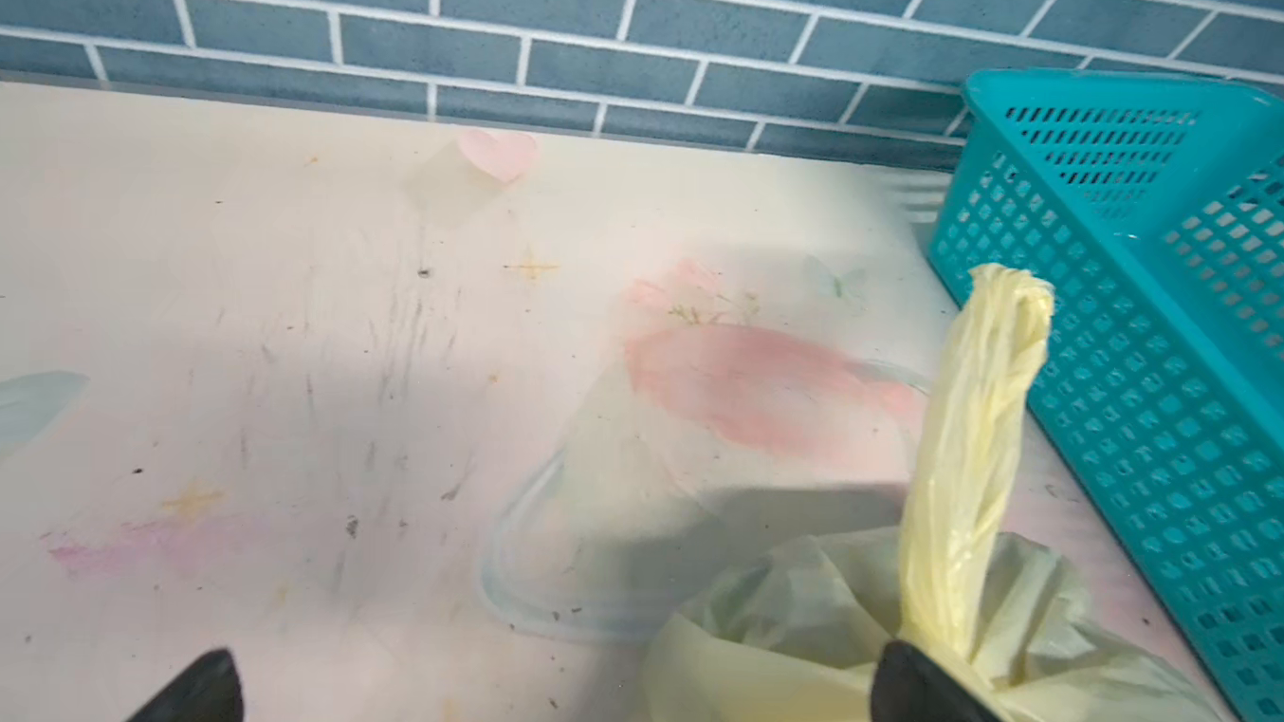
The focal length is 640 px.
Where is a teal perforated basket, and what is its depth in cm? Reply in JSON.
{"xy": [1185, 363], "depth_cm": 28.8}
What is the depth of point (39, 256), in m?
0.314
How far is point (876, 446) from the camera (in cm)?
34.0
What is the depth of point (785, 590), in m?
0.222
